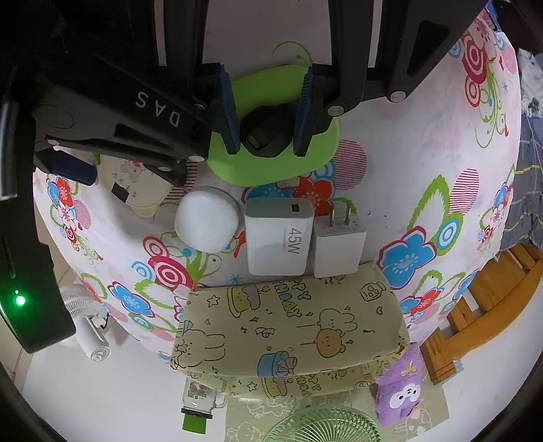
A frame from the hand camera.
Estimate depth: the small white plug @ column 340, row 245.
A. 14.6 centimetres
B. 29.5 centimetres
A.
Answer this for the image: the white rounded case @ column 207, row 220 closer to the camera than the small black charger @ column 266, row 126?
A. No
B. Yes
A.
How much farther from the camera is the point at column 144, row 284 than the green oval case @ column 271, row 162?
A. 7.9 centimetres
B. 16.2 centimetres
A.
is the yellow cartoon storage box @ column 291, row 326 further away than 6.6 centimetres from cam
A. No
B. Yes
B.
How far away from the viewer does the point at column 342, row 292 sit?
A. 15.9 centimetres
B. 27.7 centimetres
A.
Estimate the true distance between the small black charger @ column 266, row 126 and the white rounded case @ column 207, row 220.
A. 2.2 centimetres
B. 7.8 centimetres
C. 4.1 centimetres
B.
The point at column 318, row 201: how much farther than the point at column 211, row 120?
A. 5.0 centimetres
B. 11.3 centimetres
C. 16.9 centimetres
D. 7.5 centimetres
D.
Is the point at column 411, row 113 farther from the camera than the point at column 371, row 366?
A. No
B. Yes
A.
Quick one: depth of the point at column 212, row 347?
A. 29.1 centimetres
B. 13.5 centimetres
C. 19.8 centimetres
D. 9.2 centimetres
B.
